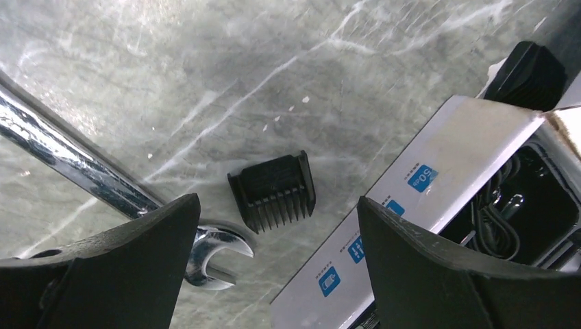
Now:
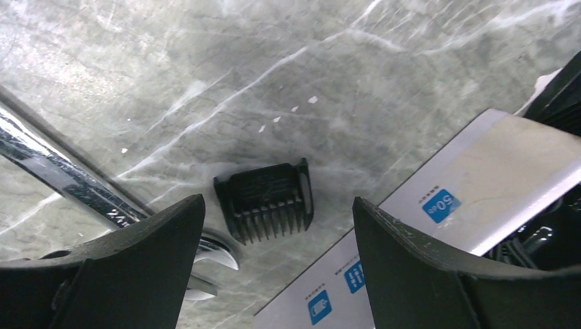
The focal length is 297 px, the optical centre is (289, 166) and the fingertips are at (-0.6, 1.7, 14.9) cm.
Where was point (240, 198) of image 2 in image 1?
[251, 189]
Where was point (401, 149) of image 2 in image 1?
[384, 136]
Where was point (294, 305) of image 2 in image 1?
[305, 286]
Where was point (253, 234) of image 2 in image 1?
[265, 223]
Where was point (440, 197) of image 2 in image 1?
[421, 172]
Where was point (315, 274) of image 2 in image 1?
[322, 256]
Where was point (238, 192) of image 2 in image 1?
[249, 184]
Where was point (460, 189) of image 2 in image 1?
[436, 162]
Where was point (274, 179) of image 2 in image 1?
[279, 169]
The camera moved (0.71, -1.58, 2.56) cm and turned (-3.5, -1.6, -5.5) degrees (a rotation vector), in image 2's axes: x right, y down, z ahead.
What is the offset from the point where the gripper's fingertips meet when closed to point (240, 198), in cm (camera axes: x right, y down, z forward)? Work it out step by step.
Match in image 1: (251, 189)
Lens distortion: small
Without the rotation = (251, 189) rotated by (3.5, 1.6, 5.5) degrees = (258, 167)
Parallax in y = 167 − 198 = -31 px
Pixels from centre = 167 − 166 = 1 px
Depth = (focal length × move down − pixels from centre × move ahead) / parallax = (297 × (-1.58) − 1 × 2.56) / (-31) = (-469.26 − 2.56) / (-31) = -471.82 / (-31) = 15.2 cm
Right of the camera = (x − centre x) × depth / focal length = (240 − 289) × 15.2 / 297 = -2.5 cm
Down from the camera = (y − centre y) × depth / focal length = (198 − 166) × 15.2 / 297 = 1.6 cm
Offset = (right, down, depth) − fingertips = (-2.5, 1.6, 15.2) − (-0.6, 1.7, 14.9) = (-1.9, -0.1, 0.3) cm
Is that point where the fingertips would close? yes
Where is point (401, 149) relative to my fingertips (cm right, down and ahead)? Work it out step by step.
Match in image 1: (384, 136)
Lens distortion: small
Without the rotation = (384, 136) rotated by (3.5, 1.6, 5.5) degrees = (397, 127)
Parallax in y = 127 − 149 = -22 px
Pixels from centre = 127 − 166 = -39 px
Depth = (focal length × move down − pixels from centre × move ahead) / parallax = (297 × (-1.58) − (-39) × 2.56) / (-22) = (-469.26 − (-99.84)) / (-22) = -369.42 / (-22) = 16.8 cm
Right of the camera = (x − centre x) × depth / focal length = (401 − 289) × 16.8 / 297 = 6.3 cm
Down from the camera = (y − centre y) × depth / focal length = (149 − 166) × 16.8 / 297 = -1.0 cm
Offset = (right, down, depth) − fingertips = (6.3, -1.0, 16.8) − (-0.6, 1.7, 14.9) = (6.9, -2.7, 1.9) cm
Is that point where the fingertips would close? no
